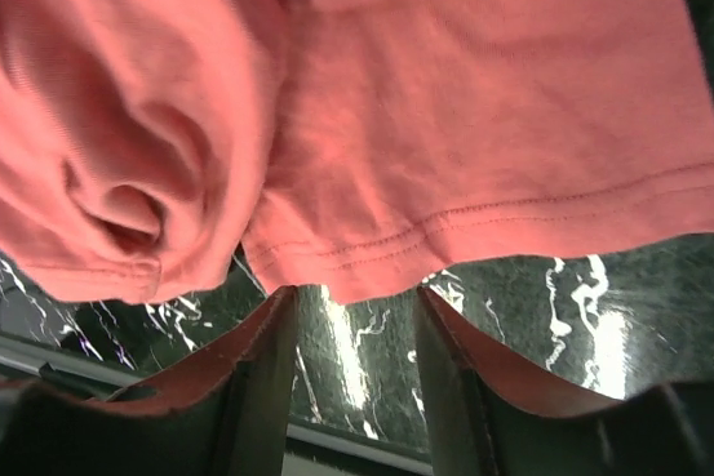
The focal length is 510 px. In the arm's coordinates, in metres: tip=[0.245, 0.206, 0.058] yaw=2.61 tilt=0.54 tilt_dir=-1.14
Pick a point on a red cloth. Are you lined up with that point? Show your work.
Red cloth: at (382, 102)
Going straight down, the gripper lands at: (406, 231)
Offset right in the picture ≈ -0.013 m
Offset up in the picture ≈ 0.042 m
Picture right, in the arm's axes = (cos(yaw), sin(yaw)) = (cos(2.61), sin(2.61)) = (-0.862, 0.507)
Picture up, in the arm's axes = (-sin(yaw), cos(yaw)) = (-0.507, -0.862)
Move = offset right · picture right + offset up · picture up = -0.013 · (-0.862, 0.507) + 0.042 · (-0.507, -0.862) = (-0.010, -0.043) m
Goal = tip + move = (0.245, 0.206) + (-0.010, -0.043) = (0.235, 0.163) m
Length of the move = √((-0.010)² + (-0.043)²) = 0.044 m
Lined up (within 0.02 m)? 0.044 ≥ 0.02, so no
